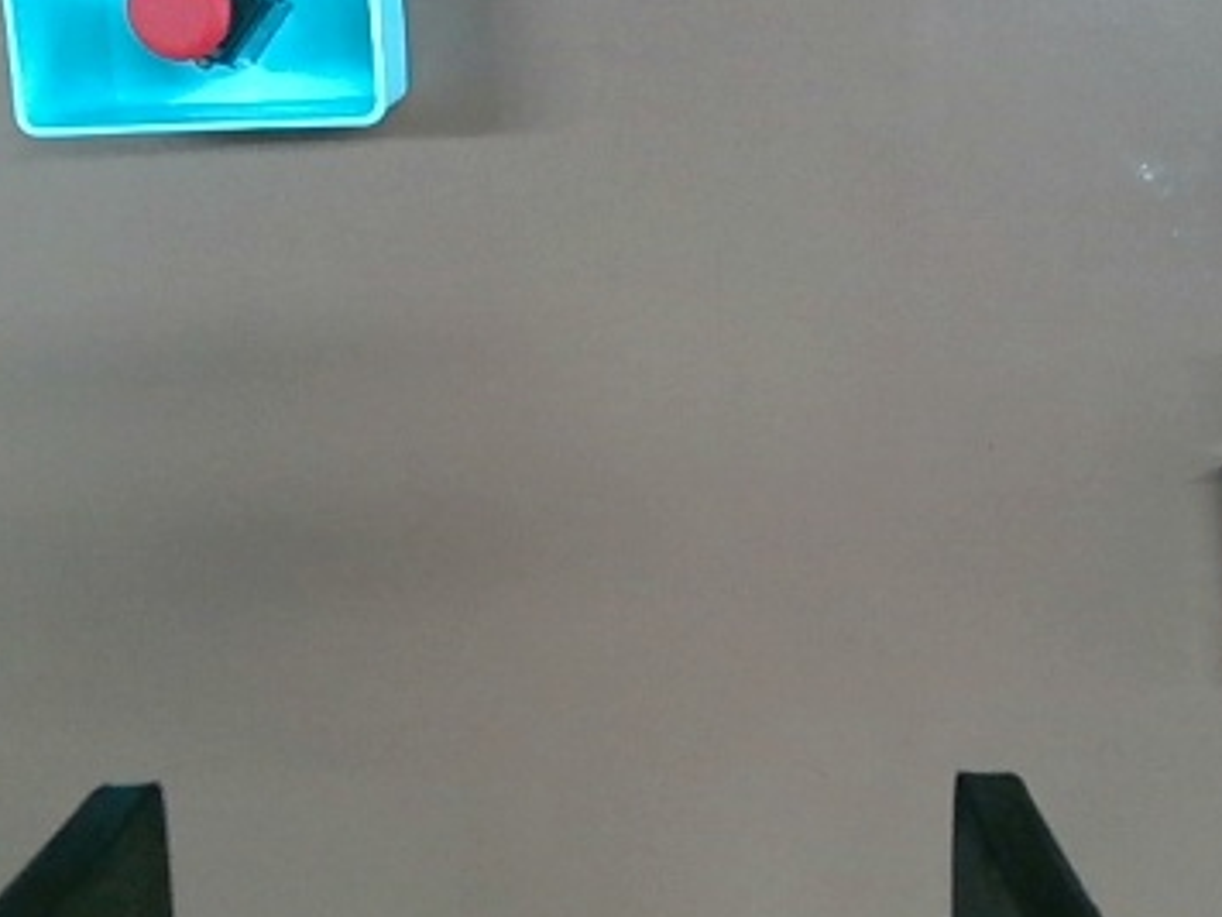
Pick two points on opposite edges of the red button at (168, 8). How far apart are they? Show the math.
Actual size ~ 3.9 cm
Edges: (128, 8), (231, 8)
Size in pixels = 231 - 128 = 103 px
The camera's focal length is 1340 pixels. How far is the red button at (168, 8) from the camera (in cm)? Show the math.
Distance from the camera = focal length * actual size / size in pixels = 1340 * 3.9 / 103 = 50.7 cm
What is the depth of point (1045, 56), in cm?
55.9
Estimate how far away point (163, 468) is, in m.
0.60
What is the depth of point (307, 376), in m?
0.59
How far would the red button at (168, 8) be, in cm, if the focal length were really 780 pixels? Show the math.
Distance from the camera = focal length * actual size / size in pixels = 780 * 3.9 / 103 = 29.5 cm
